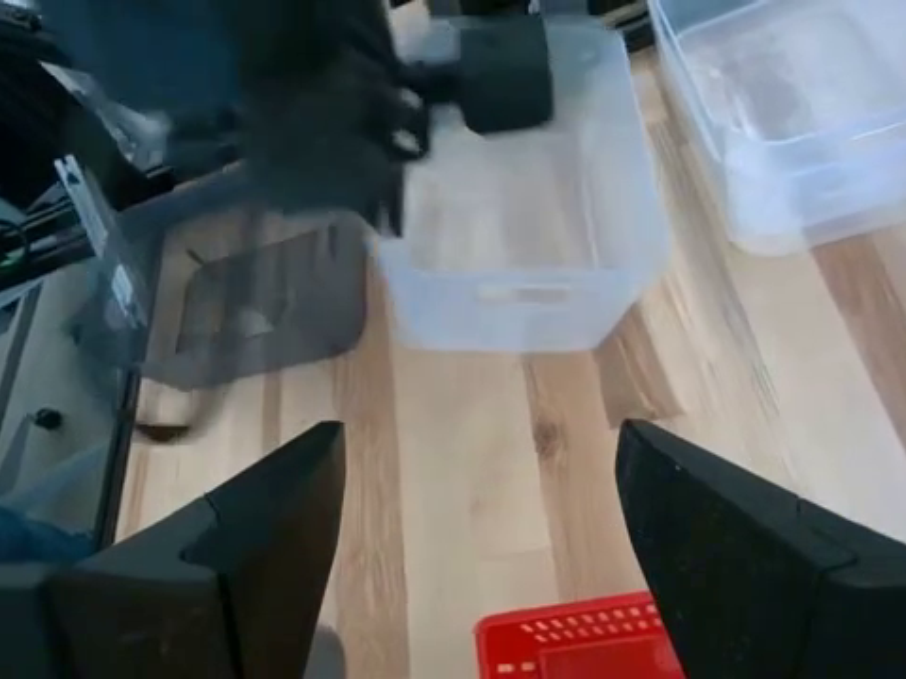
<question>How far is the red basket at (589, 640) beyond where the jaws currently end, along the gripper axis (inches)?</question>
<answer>Roughly 5.1 in.</answer>
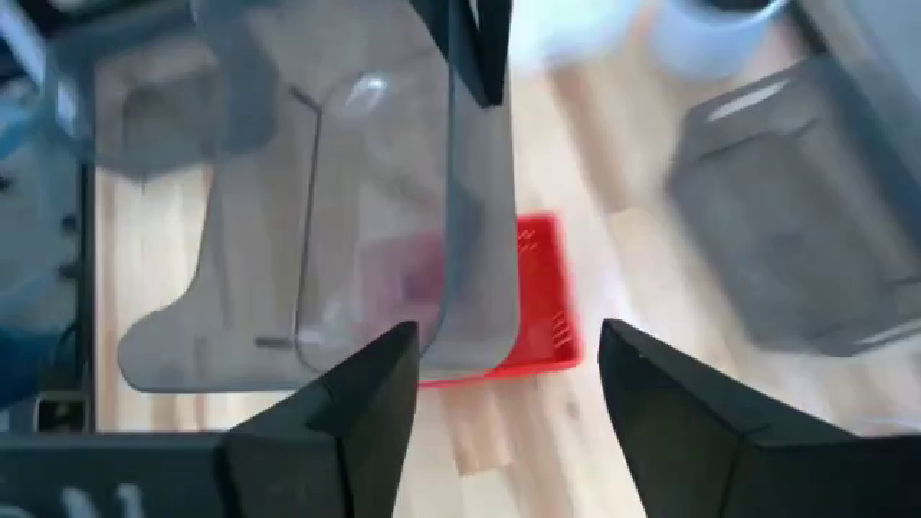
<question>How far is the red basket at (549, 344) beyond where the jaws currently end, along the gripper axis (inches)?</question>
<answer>Roughly 9.5 in.</answer>
